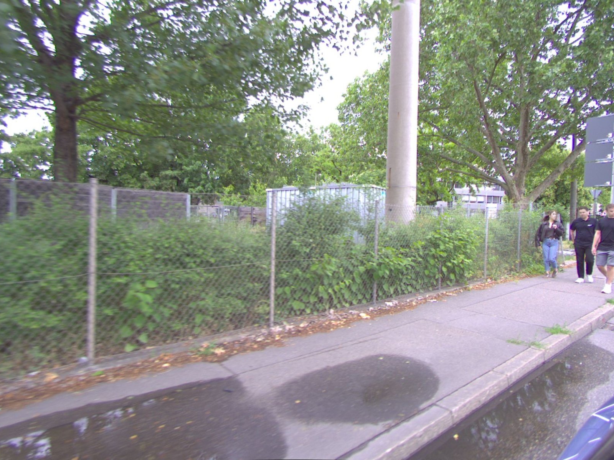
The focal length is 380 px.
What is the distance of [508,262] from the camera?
9.59 metres

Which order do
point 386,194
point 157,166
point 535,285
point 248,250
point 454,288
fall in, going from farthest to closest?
point 157,166 → point 535,285 → point 454,288 → point 386,194 → point 248,250

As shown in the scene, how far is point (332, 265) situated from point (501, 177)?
20339mm

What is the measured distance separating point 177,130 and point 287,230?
1.87m

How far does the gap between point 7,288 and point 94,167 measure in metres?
29.3

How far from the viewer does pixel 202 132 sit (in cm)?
405

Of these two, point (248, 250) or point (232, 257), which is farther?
point (248, 250)

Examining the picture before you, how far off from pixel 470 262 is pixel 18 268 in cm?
738

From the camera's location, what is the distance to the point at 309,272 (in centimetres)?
516

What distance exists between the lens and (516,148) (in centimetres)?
2365

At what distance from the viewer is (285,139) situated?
4.98 metres

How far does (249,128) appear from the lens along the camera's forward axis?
4.42 meters

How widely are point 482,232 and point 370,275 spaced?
391cm

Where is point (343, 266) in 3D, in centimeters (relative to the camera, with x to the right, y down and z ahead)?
(53, 51, 562)

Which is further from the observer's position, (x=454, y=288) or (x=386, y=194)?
(x=454, y=288)

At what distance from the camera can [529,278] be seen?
8.95 metres

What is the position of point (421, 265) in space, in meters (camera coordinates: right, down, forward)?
(2.05, 0.62, 6.90)

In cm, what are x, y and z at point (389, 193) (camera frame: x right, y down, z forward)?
(170, -74, 788)

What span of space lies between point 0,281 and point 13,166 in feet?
136

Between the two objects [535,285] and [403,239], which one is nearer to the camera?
[403,239]

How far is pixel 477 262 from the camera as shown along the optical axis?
8.47m

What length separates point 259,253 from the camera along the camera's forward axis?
16.0ft

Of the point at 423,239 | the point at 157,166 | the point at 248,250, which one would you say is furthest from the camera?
the point at 157,166
